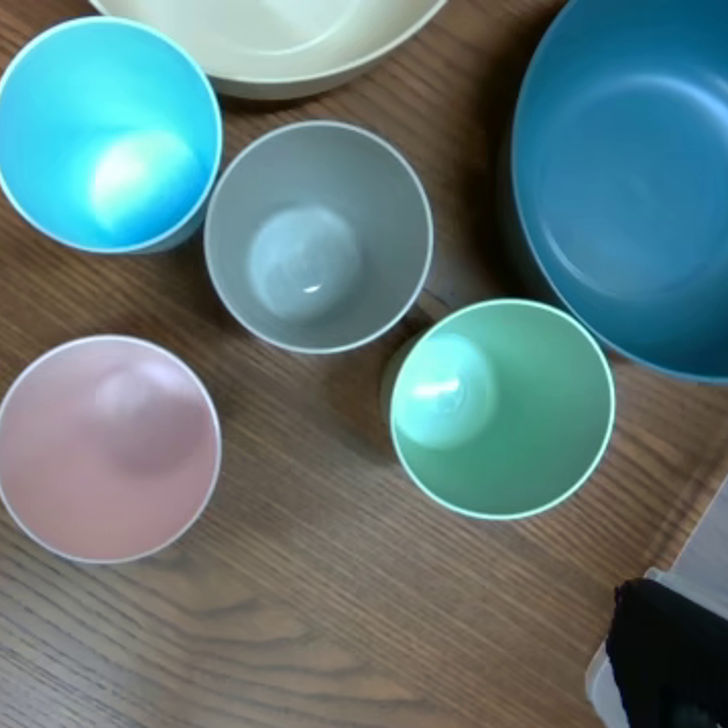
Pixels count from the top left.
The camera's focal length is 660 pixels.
- To push the pink cup at pixel (108, 444) toward the green cup at pixel (501, 389), should I put my hand on the left or right side of the pink cup at pixel (108, 444), as seen from the camera?
- Left
- Would panning the wrist camera slightly left bring the green cup at pixel (501, 389) nearer the image centre?
- No
- Which side of the gripper, from the camera's view, would an incorrect description put the light blue cup at pixel (102, 123) on, left or right?
- Right
- If fog creeps into the image from the bottom edge, which of the light blue cup at pixel (102, 123) or the green cup at pixel (501, 389) is swallowed first?
- The green cup
